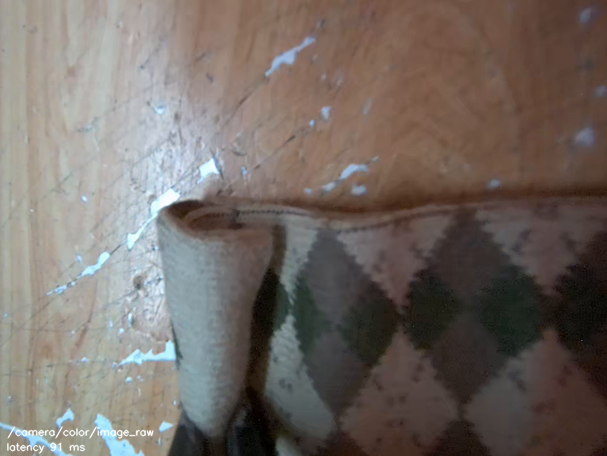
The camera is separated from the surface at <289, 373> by 0.085 meters.
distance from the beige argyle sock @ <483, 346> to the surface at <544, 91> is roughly 0.048 meters
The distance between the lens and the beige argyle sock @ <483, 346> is 0.083 meters.
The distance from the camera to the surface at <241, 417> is 0.082 meters.
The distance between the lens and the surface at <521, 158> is 0.083 meters.
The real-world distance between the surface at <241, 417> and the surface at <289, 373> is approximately 0.015 meters.
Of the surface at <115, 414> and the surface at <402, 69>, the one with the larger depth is the surface at <115, 414>.
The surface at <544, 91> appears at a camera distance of 0.080 meters.
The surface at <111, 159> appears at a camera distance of 0.089 meters.
